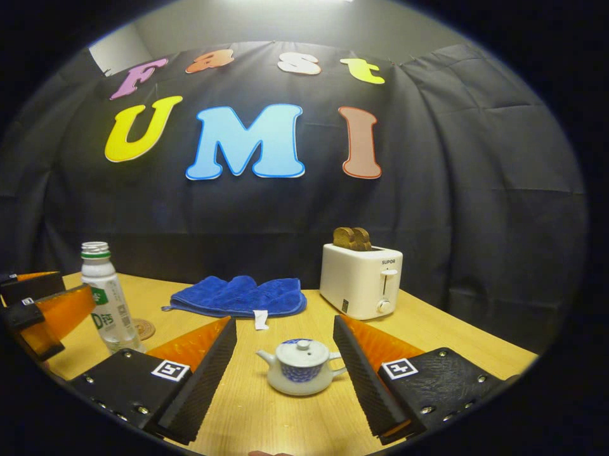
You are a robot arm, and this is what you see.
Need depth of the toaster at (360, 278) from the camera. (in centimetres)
35.4 centimetres
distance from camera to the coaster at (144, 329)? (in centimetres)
22.8 centimetres
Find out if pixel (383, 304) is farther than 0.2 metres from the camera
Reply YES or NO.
YES
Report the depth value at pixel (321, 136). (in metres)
0.570 metres
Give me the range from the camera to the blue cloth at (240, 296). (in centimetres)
40.6 centimetres
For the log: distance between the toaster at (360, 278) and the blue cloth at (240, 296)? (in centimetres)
25.8 centimetres
